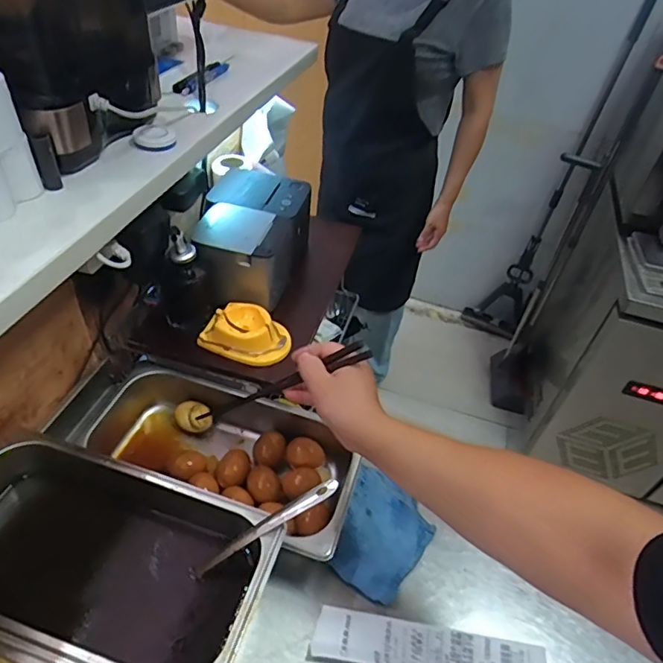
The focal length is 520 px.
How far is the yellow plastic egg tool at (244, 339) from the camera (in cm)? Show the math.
Edges: (196, 340), (291, 340)
Actual span parallel to the image plane ≈ 12.6 cm
Span in the image = 291 − 196 = 95 px
Distance = focal length × actual span ÷ span in the image = 520 × 12.6 ÷ 95 = 69.0 cm
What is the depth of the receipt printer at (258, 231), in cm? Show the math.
Edges: (270, 172), (270, 312)
Actual span parallel to the image plane ≈ 21.0 cm
Span in the image = 312 − 172 = 140 px
Distance = focal length × actual span ÷ span in the image = 520 × 21.0 ÷ 140 = 78.0 cm
